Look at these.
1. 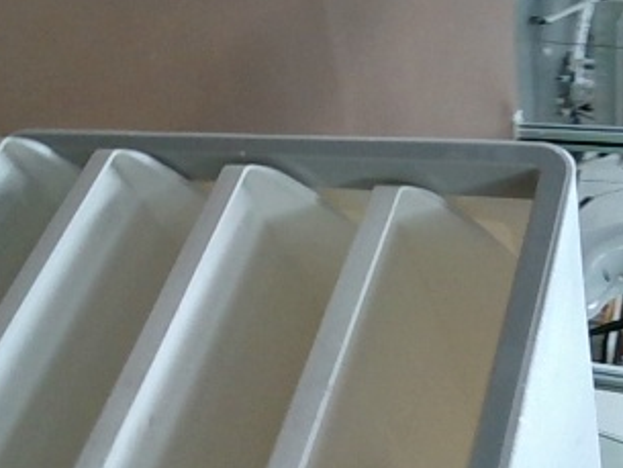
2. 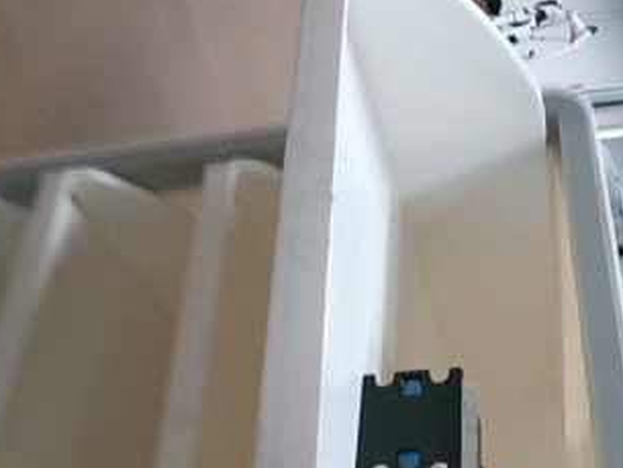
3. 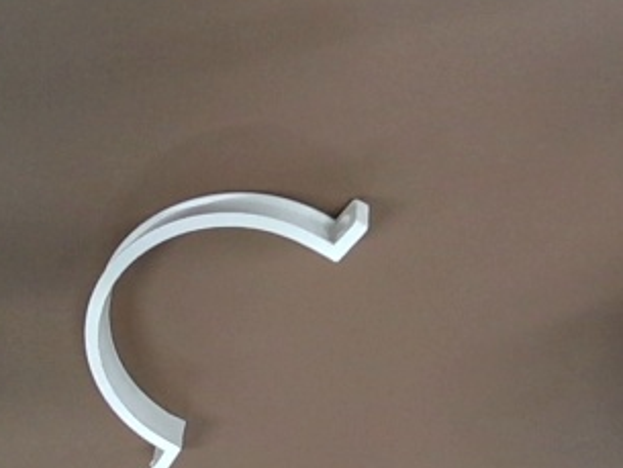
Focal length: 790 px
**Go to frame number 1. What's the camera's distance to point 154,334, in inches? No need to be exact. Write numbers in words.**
twelve inches

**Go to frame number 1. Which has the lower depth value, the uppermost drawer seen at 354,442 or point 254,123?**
the uppermost drawer seen at 354,442

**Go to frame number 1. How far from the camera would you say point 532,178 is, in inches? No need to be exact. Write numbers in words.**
twelve inches

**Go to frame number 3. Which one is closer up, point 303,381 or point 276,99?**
point 276,99

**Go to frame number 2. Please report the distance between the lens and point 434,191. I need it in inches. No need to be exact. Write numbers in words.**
twelve inches

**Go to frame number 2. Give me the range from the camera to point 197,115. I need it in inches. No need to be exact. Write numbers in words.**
twenty-eight inches

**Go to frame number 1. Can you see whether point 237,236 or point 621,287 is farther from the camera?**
point 621,287

